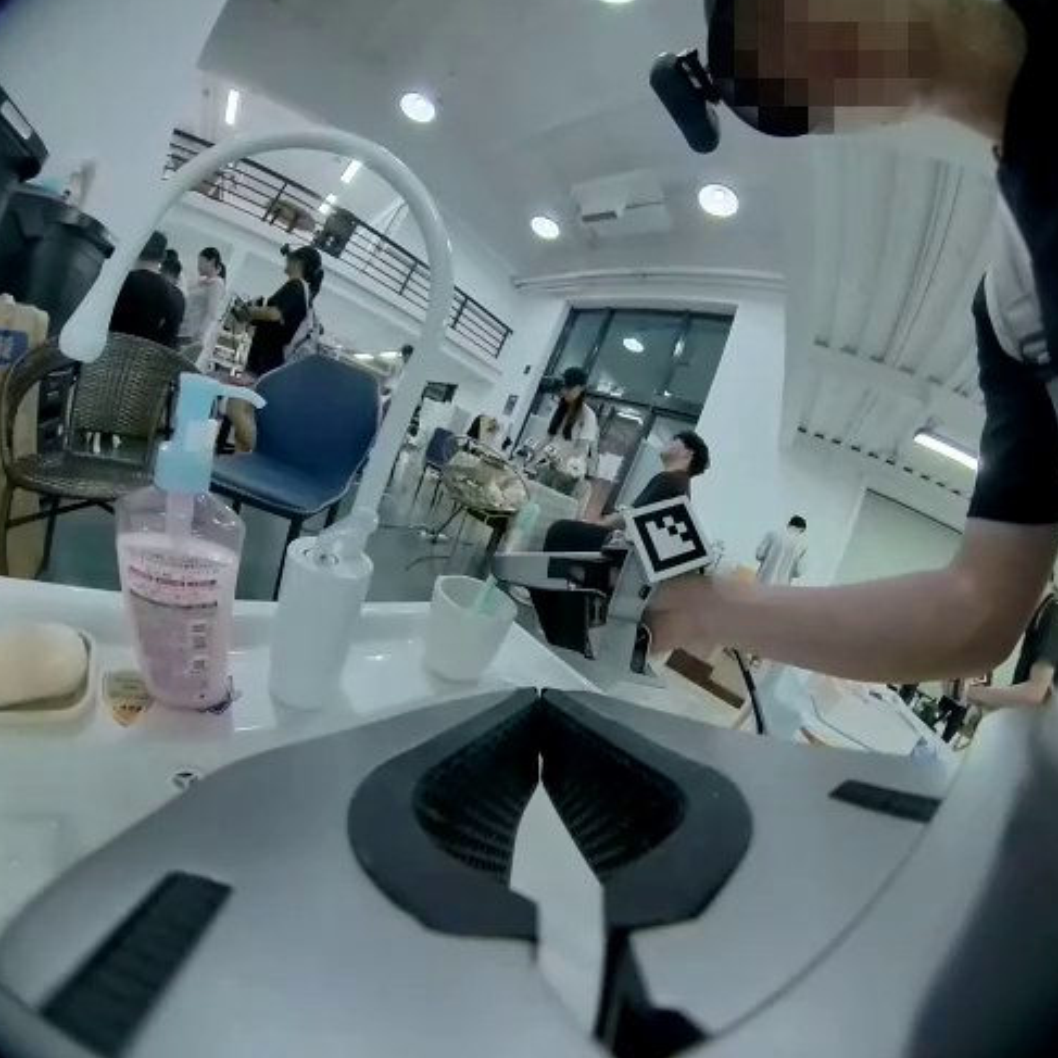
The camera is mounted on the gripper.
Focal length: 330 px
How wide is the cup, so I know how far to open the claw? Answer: That'd be about 70 millimeters.
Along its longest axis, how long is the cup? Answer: 99 millimeters or so.
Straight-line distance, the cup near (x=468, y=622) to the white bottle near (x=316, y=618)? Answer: Somewhere around 128 millimeters.
